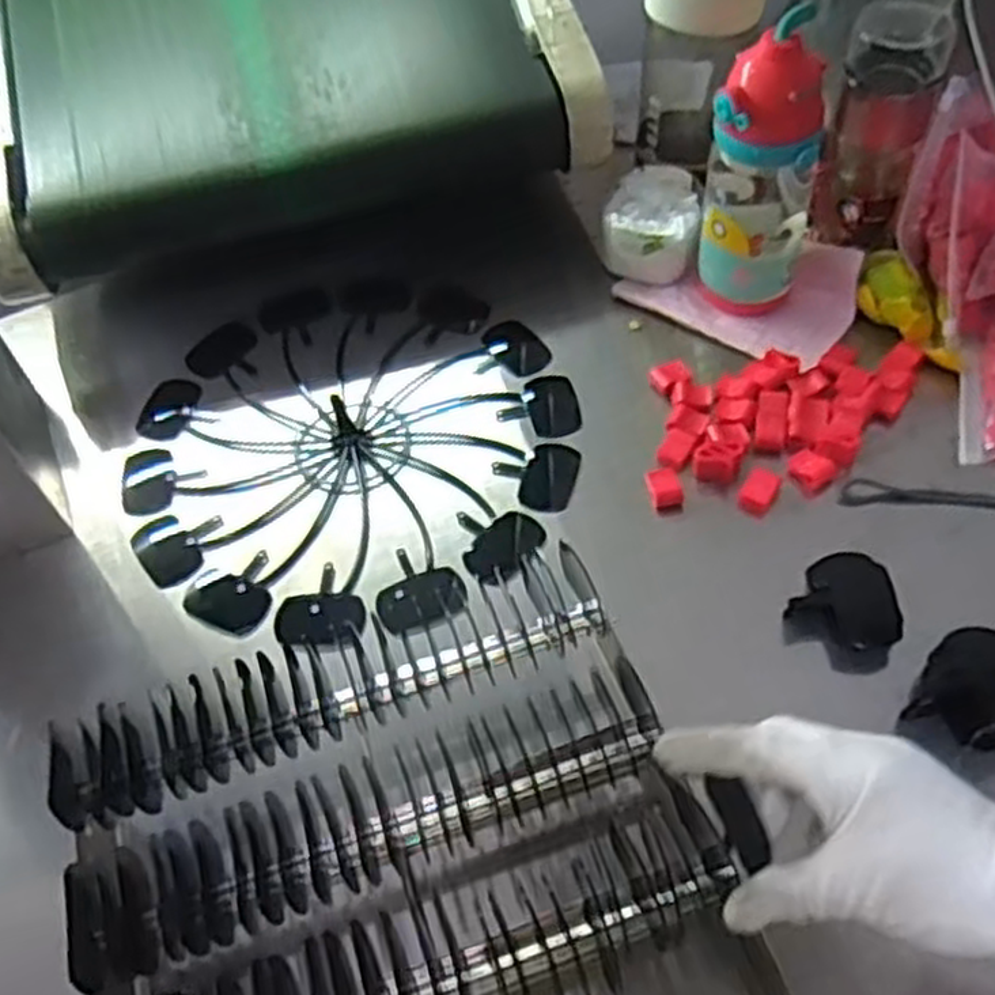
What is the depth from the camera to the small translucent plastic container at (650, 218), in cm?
79.6
